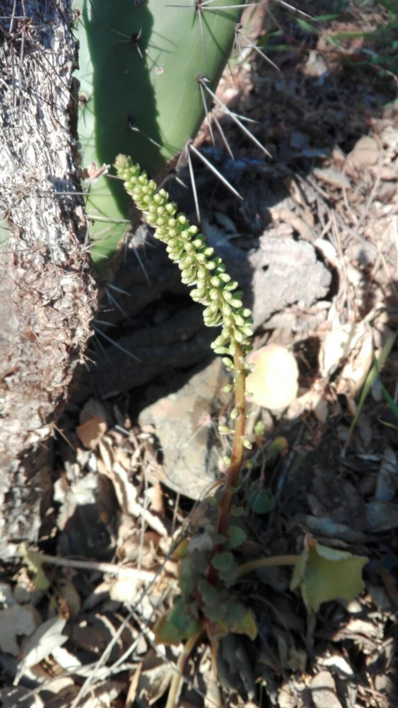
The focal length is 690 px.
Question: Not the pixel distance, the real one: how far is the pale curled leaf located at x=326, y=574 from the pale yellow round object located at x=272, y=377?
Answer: 12.9 cm

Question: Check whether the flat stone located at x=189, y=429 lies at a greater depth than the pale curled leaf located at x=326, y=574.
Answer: Yes

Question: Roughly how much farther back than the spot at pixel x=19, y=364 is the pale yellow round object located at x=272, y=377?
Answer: 7.6 cm

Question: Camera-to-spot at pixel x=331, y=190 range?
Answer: 54.5 cm

